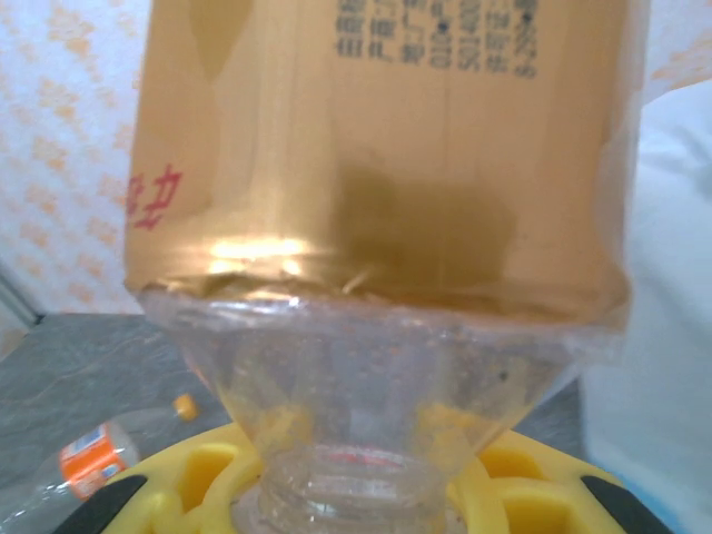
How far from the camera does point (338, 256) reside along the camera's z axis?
56 mm

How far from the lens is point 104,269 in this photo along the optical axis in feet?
2.29

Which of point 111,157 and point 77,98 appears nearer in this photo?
point 77,98

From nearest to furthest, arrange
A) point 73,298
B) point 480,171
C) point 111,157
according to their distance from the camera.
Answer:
point 480,171, point 111,157, point 73,298

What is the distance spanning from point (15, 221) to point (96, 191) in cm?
20.2

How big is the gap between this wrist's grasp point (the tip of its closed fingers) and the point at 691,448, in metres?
0.17

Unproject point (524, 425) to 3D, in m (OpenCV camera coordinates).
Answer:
(0.167, 0.165, 0.440)

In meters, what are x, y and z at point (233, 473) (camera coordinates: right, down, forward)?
(-0.019, 0.031, 0.064)

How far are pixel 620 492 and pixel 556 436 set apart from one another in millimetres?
418

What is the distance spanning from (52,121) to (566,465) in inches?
25.76

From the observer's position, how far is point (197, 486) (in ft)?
0.21

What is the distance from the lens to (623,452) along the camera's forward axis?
0.738ft

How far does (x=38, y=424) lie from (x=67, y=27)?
1.649ft

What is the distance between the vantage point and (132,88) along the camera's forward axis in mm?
476

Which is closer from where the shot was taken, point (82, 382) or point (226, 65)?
point (226, 65)

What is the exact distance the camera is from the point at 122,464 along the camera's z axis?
450mm

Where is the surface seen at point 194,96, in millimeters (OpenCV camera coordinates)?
(-24, -24, 61)

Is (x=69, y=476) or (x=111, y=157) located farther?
(x=111, y=157)

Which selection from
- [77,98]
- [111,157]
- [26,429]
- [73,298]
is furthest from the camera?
[73,298]

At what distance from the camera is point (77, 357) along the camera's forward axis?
67.8cm

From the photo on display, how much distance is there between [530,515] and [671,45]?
410mm

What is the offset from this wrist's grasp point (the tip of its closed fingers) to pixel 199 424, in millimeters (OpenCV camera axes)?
(-197, 161, 434)

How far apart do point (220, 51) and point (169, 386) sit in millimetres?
613

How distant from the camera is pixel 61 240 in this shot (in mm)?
679

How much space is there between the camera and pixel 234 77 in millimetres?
59

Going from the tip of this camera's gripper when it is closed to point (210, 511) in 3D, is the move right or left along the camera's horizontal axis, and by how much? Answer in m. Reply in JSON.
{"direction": "left", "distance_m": 0.020}

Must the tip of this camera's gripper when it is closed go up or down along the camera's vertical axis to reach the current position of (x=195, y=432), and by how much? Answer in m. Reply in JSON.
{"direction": "down", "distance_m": 0.168}
